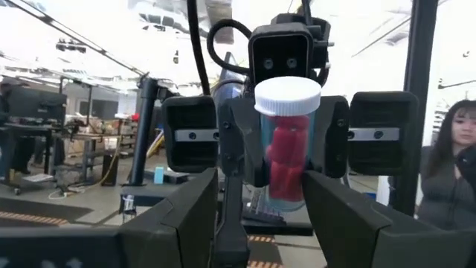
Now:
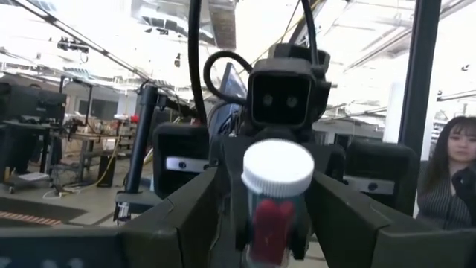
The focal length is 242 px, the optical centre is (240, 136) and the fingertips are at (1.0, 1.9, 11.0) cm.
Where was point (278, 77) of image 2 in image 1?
[276, 39]
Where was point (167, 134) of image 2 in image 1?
[175, 106]
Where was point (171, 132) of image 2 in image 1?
[178, 103]
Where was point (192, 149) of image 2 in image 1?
[200, 121]
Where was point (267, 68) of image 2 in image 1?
[265, 31]
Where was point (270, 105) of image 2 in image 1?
[271, 68]
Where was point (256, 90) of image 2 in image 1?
[257, 54]
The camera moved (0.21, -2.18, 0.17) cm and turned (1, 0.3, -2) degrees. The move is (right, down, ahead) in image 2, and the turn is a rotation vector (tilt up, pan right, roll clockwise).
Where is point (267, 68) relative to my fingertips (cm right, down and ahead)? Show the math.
Same point in image 1: (265, 31)
Lens distortion: small
With the camera's turn undone = (265, 31) rotated by (-1, -0.3, 2) degrees = (267, 37)
Shift in y = 37 − 68 = -31 px
Pixels from centre = 37 − 136 = -99 px
Depth = (focal length × move down − pixels from centre × move ahead) / shift = (242 × (-2.18) − (-99) × 0.17) / (-31) = (-527.56 − (-16.83)) / (-31) = -510.73 / (-31) = 16.5 cm
Right of the camera = (x − centre x) × depth / focal length = (267 − 240) × 16.5 / 242 = 1.8 cm
Down from the camera = (y − centre y) × depth / focal length = (68 − 136) × 16.5 / 242 = -4.6 cm
Offset = (right, down, depth) − fingertips = (1.8, -4.6, 16.5) − (1.0, 1.9, 11.0) = (0.8, -6.5, 5.5) cm
Between the fingers? no
